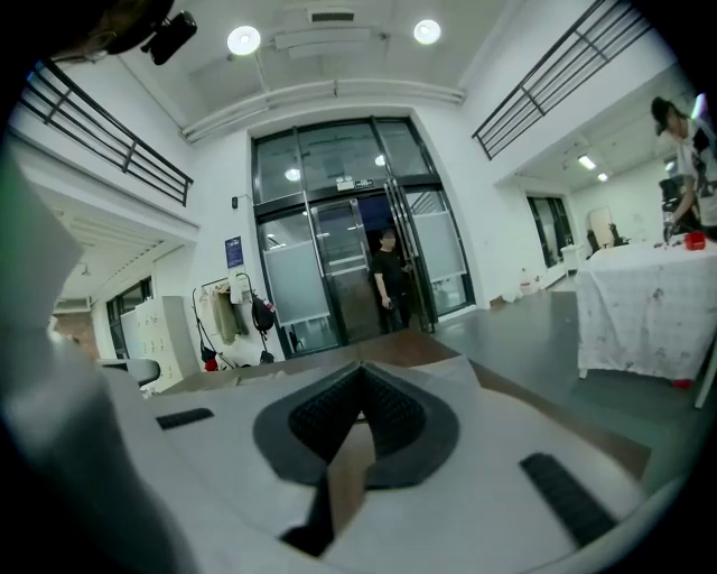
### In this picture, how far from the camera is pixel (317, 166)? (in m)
2.697 metres

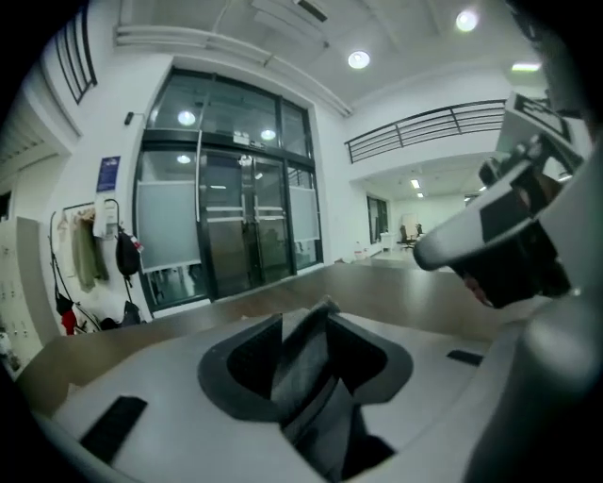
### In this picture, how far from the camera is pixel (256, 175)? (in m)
2.376 metres

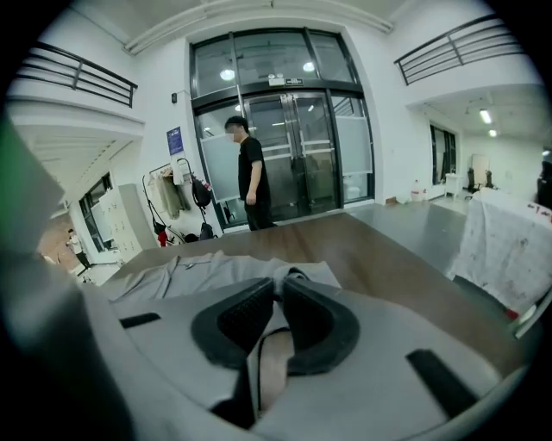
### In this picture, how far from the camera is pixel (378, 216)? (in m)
2.036 metres

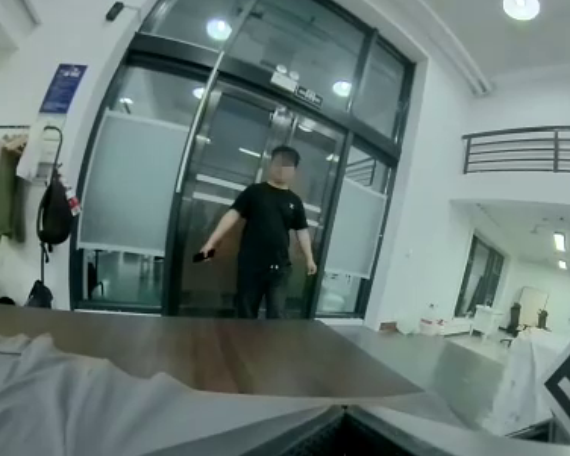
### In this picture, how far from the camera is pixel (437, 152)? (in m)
3.082 metres

